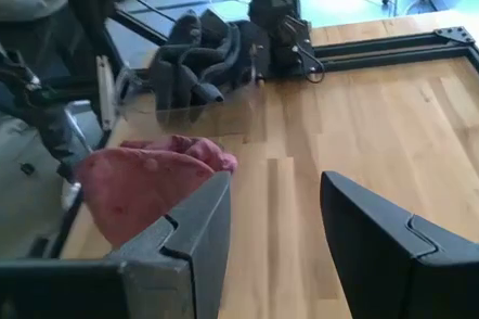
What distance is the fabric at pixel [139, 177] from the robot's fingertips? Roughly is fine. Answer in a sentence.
The separation between the fingertips and the fabric at pixel [139, 177] measures 359mm.

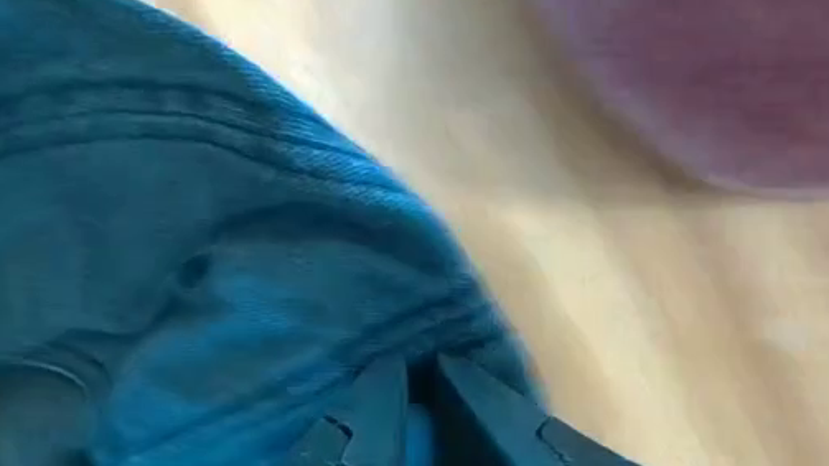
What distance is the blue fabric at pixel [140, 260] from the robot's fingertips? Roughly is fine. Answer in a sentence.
The separation between the fingertips and the blue fabric measures 62mm.

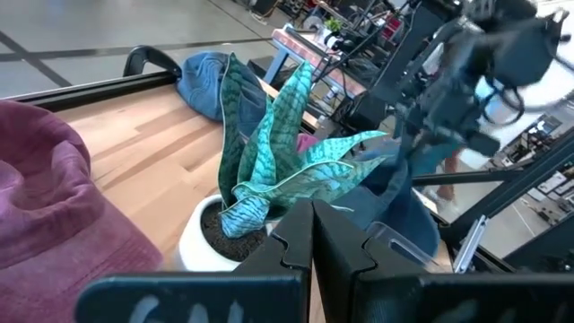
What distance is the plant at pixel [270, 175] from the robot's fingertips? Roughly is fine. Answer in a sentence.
The separation between the fingertips and the plant at pixel [270, 175] measures 146mm.

